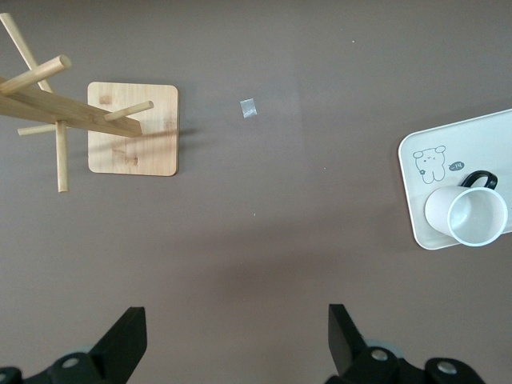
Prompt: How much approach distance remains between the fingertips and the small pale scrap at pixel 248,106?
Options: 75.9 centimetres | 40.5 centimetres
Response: 40.5 centimetres

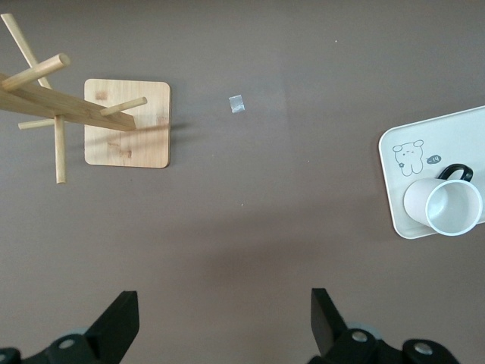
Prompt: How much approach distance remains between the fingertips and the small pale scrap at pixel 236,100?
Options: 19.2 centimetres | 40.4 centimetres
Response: 40.4 centimetres

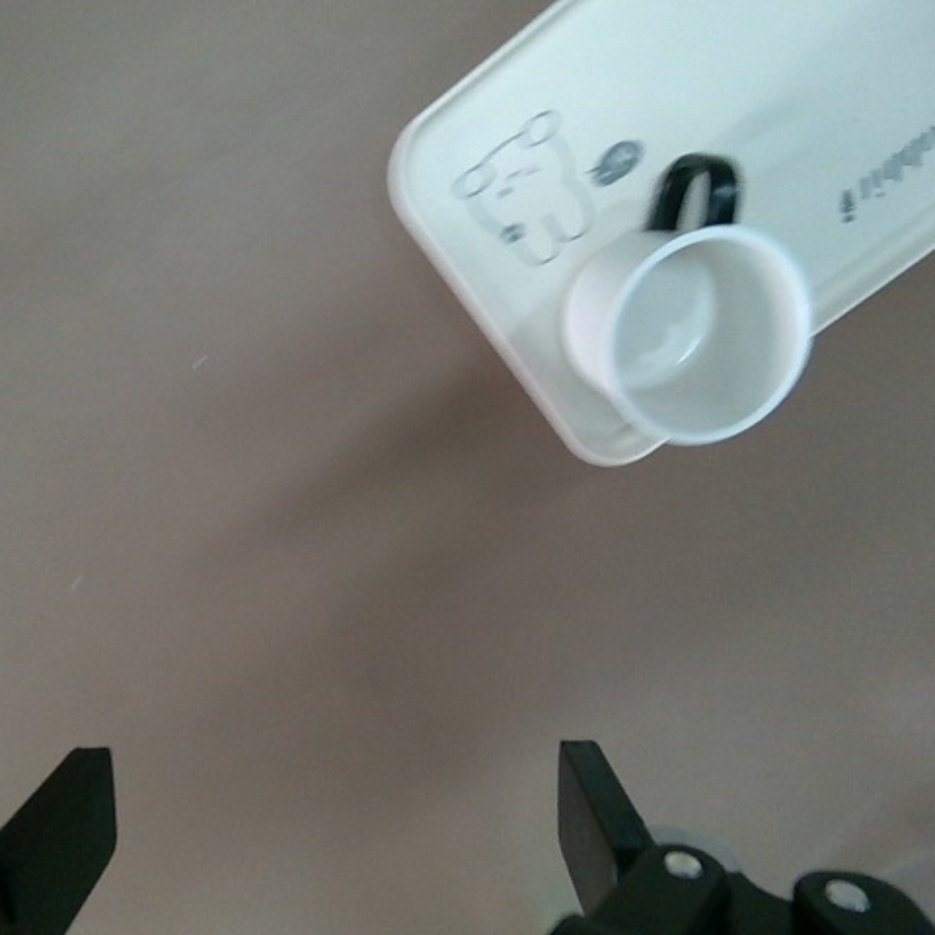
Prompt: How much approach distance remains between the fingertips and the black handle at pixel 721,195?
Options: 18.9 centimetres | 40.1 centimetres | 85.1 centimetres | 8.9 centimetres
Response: 18.9 centimetres

